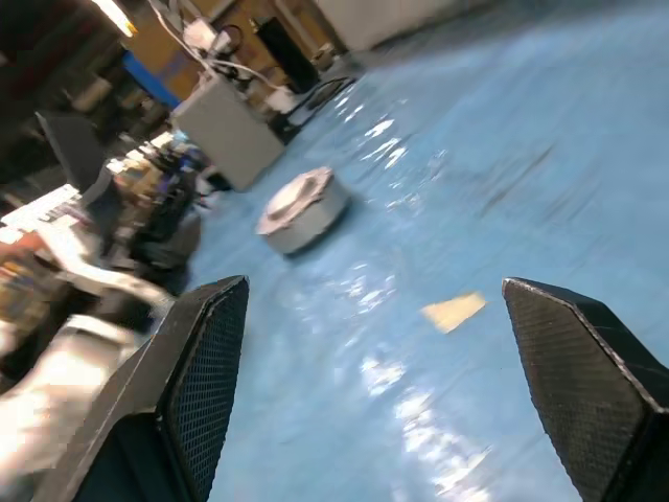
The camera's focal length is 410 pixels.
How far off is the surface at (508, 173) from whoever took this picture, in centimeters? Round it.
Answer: 26
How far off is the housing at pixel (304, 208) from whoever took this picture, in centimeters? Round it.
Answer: 36
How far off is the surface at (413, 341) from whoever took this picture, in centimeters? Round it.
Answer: 22
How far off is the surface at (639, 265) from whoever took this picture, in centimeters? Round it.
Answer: 16
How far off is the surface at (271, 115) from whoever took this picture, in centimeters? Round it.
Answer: 81
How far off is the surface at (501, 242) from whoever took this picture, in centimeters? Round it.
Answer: 22
